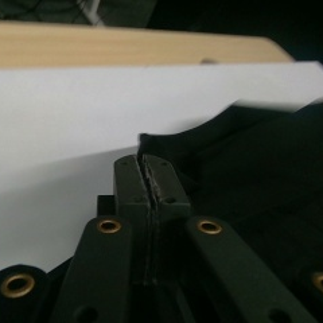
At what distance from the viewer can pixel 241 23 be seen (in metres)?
1.327

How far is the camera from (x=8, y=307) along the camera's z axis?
48mm

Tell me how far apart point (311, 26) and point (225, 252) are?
1.206 metres

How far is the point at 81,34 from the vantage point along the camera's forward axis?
33.0 centimetres

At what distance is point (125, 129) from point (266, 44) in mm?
445

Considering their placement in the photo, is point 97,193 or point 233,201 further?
point 233,201

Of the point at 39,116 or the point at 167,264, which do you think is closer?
the point at 167,264

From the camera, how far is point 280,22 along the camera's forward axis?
1.177 metres

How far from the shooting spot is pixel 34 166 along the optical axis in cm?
17.7

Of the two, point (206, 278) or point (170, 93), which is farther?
point (170, 93)

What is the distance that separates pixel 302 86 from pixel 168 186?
43.1cm

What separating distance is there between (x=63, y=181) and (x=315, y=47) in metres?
1.092

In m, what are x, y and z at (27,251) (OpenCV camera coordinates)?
(-0.071, 0.048, 0.146)

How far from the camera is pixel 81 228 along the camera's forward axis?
169 mm

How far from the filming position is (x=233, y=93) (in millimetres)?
355

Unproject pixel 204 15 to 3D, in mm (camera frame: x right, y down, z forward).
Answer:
(195, -698, 1440)

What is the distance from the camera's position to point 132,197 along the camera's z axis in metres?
0.086
